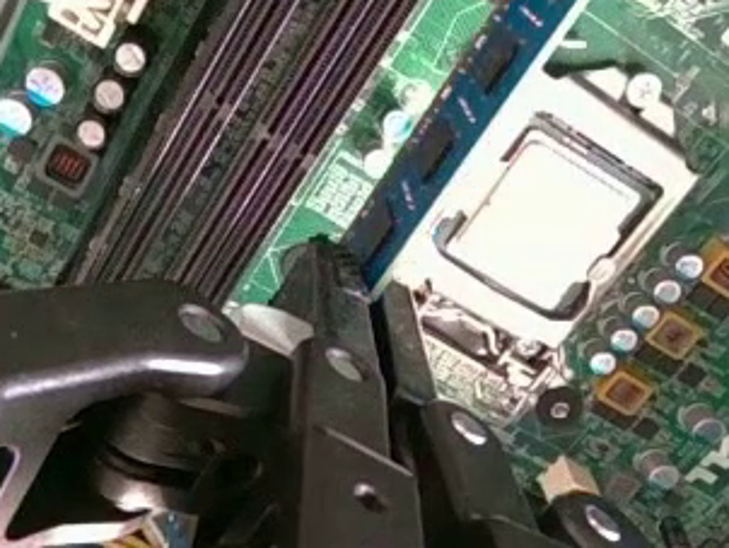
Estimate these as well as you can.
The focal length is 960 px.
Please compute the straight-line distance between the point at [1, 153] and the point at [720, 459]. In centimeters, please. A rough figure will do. 19cm
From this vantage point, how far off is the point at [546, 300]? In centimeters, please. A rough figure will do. 23cm
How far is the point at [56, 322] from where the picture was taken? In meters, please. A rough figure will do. 0.10m
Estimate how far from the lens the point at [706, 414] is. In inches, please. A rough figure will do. 10in
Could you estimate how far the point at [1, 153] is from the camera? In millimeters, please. 206mm
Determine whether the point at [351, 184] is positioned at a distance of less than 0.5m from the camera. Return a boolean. true
